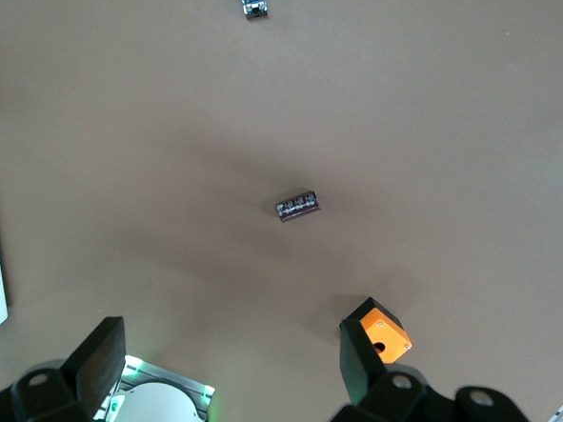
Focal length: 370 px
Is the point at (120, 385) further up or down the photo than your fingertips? In the photo, the point at (120, 385) appears further down.
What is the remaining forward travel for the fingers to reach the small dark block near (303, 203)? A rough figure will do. 0.39 m or so.
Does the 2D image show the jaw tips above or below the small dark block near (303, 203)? The jaw tips appear below the small dark block near (303, 203) in the 2D image.
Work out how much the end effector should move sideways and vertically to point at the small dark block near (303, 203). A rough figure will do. The move is 0.08 m to the right and 0.00 m up.
